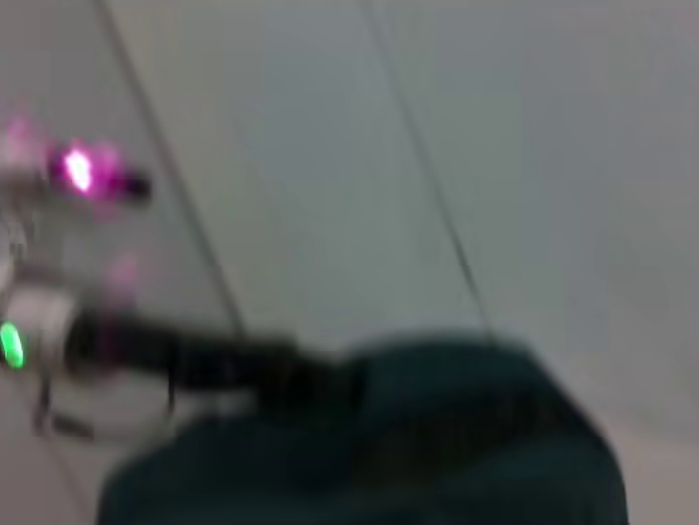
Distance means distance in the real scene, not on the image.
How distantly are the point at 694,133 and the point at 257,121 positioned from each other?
558mm

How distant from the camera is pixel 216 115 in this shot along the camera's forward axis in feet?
3.300

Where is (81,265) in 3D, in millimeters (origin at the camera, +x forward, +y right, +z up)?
(1376, -451, -5)

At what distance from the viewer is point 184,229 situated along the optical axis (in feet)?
4.656

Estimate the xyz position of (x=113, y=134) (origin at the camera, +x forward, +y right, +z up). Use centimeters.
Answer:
(137.0, -39.7, 21.5)

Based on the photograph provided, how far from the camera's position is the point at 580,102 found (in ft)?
1.613

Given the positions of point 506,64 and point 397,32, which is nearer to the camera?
point 506,64

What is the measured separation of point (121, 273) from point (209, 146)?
39.8 cm

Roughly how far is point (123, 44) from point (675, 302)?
3.379ft

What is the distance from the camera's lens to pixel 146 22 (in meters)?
1.146

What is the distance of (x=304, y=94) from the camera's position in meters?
0.785

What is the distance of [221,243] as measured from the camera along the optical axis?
1.232 metres

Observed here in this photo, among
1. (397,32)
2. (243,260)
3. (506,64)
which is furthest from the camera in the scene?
(243,260)

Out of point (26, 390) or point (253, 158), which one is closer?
point (253, 158)

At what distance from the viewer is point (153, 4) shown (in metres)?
1.092

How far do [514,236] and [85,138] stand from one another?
95.7cm

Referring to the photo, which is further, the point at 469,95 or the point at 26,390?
the point at 26,390

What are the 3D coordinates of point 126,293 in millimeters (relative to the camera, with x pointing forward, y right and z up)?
(1408, -384, -54)

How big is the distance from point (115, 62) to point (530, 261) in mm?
972

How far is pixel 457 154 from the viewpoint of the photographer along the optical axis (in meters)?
0.621

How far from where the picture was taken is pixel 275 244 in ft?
3.390

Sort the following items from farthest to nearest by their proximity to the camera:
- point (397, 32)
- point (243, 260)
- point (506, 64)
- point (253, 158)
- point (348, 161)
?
point (243, 260) → point (253, 158) → point (348, 161) → point (397, 32) → point (506, 64)

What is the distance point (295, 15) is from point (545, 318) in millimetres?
355
